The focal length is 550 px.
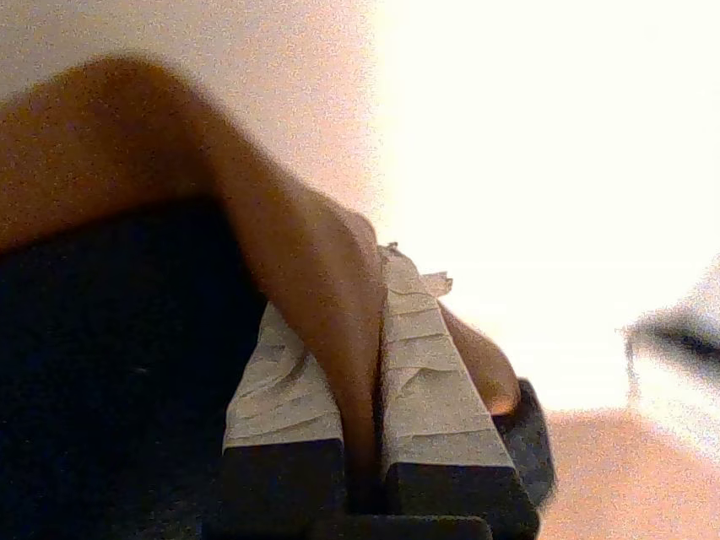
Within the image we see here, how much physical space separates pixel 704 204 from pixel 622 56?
17.6 centimetres

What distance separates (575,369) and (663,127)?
0.705ft

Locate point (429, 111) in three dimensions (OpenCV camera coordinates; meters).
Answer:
(0.040, -0.095, 0.337)

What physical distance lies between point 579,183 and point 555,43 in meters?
0.108

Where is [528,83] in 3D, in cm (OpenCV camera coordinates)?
(10.5, -11.9, 36.5)

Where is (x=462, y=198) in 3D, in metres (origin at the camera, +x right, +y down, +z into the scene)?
(0.067, -0.048, 0.380)

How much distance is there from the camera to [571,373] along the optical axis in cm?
51.8

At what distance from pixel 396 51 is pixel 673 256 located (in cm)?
33.8

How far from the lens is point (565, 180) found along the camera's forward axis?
416 millimetres

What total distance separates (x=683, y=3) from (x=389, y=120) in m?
0.227

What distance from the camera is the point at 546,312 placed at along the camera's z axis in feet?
1.549

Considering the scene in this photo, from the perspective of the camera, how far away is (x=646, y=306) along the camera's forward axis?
1.734 ft

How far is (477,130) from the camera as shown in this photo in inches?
14.23

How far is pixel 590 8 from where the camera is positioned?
36.2 centimetres

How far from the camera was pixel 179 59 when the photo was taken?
25.2cm

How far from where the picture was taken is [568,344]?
1.642ft

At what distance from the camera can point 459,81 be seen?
34.0 cm

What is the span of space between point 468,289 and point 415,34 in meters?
0.186
